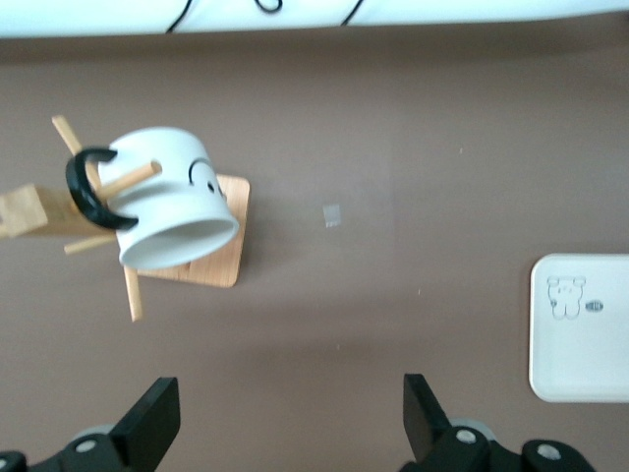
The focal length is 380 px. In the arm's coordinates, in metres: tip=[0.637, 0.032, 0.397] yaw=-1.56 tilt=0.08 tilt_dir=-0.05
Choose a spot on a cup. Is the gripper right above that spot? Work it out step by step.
Cup: pixel (172, 206)
Going straight down, the gripper lands at: (310, 278)
Offset right in the image ≈ -0.093 m
Offset up in the image ≈ 0.086 m
Image right, in the arm's axes = (cos(yaw), sin(yaw)) = (cos(-1.56), sin(-1.56)) = (0.011, -1.000)
Image up, in the arm's axes = (-sin(yaw), cos(yaw)) = (1.000, 0.011)
Move = offset right × image right + offset up × image up = -0.093 × (0.011, -1.000) + 0.086 × (1.000, 0.011) = (0.085, 0.094) m
Target = tip + move = (0.637, 0.032) + (0.085, 0.094) = (0.722, 0.126) m
Distance to move = √(0.085² + 0.094²) = 0.127 m
Lined up (within 0.02 m)? 0.127 ≥ 0.02, so no
